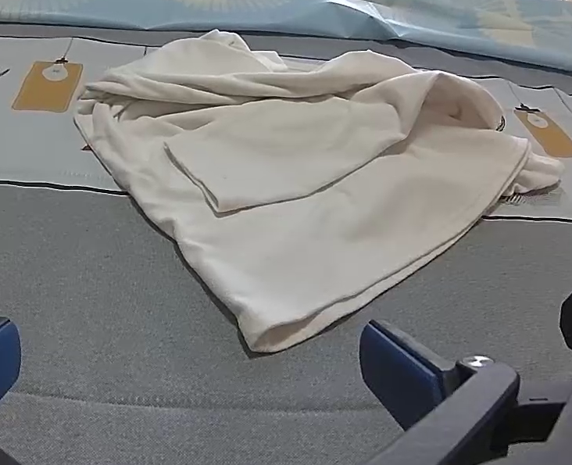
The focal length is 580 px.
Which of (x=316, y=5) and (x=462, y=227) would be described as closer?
(x=462, y=227)

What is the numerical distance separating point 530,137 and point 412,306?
1.239ft

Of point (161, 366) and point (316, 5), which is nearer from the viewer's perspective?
point (161, 366)

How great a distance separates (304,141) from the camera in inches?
20.27

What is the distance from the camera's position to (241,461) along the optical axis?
0.971 feet

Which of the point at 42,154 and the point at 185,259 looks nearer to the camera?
the point at 185,259

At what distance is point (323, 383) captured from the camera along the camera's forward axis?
34.8 cm

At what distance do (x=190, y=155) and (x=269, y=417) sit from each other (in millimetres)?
255

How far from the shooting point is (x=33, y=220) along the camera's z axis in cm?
40.7

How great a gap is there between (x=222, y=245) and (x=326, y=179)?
0.124 metres

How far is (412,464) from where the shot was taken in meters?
0.072

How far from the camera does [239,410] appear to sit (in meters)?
0.321

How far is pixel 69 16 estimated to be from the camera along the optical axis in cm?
70.0

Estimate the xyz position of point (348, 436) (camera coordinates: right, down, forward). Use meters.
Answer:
(0.039, 0.117, 0.320)

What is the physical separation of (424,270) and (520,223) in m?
0.142

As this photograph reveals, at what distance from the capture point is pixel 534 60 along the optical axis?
0.881m

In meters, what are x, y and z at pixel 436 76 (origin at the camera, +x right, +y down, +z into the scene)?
(0.139, -0.137, 0.502)
